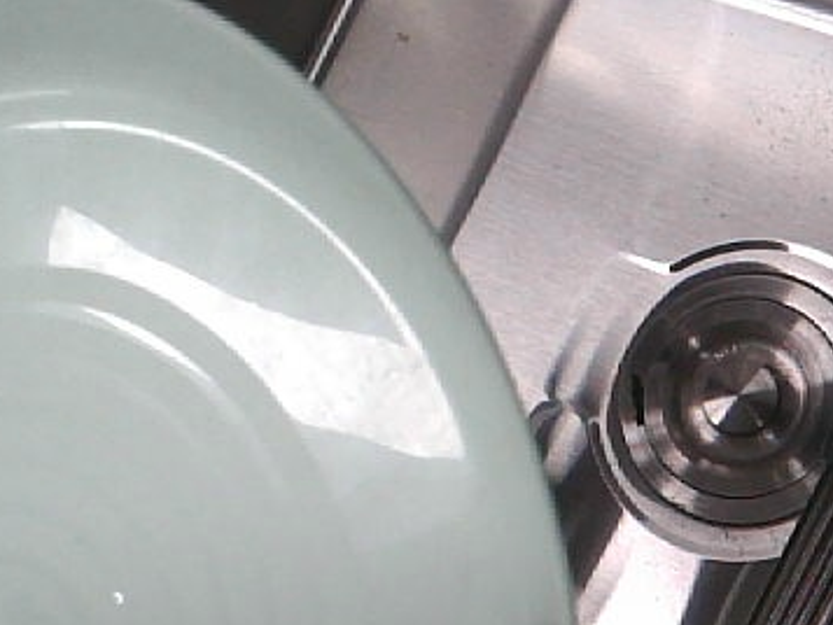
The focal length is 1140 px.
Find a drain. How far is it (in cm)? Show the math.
Position in the image: (738, 374)
Endpoints: (663, 535), (802, 249)
Span in the image = √((802 - 663)² + (535 - 249)²) = 318 px
Actual span ≈ 13.8 cm
Distance from the camera = focal length · actual span / span in the image = 1140 · 13.8 / 318 = 49.5 cm
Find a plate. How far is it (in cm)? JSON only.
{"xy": [194, 528], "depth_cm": 15.4}
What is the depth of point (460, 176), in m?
0.570
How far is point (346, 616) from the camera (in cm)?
14.7
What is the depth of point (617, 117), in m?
0.543
